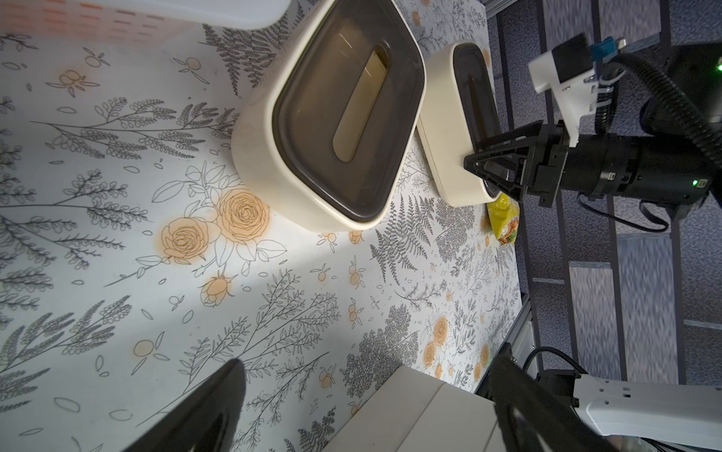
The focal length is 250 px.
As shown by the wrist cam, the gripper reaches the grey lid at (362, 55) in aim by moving up.
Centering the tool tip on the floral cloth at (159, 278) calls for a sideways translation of 12.9 cm to the left.
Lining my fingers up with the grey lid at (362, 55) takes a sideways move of 0.2 cm to the left.
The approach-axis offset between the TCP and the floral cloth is 6.6 cm.
